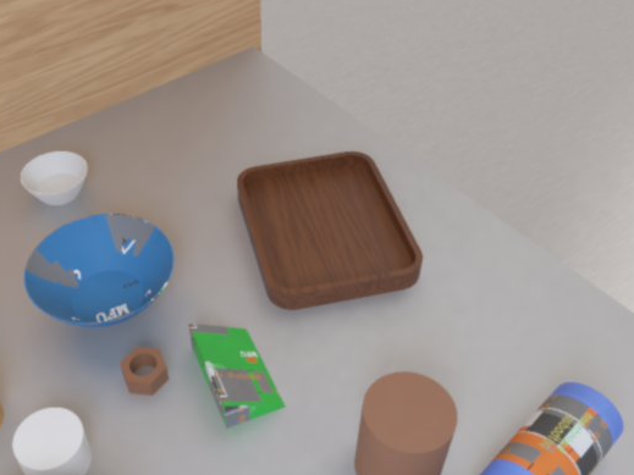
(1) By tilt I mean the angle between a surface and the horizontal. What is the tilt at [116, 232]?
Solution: 55 deg
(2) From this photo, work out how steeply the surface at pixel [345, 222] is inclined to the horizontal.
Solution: 0 deg
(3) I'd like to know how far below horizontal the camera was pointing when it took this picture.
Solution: 45 deg
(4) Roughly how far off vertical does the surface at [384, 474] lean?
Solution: 0 deg
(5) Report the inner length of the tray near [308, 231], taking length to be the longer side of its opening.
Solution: 155 mm
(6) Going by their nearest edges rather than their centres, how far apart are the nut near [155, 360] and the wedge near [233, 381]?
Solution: 26 mm
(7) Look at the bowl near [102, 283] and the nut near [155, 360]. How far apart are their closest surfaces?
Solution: 22 mm
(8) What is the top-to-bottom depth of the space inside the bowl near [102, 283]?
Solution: 40 mm
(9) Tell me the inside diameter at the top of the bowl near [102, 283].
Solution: 118 mm
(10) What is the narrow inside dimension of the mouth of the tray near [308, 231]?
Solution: 124 mm
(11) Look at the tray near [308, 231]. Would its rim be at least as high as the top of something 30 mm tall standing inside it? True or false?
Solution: false
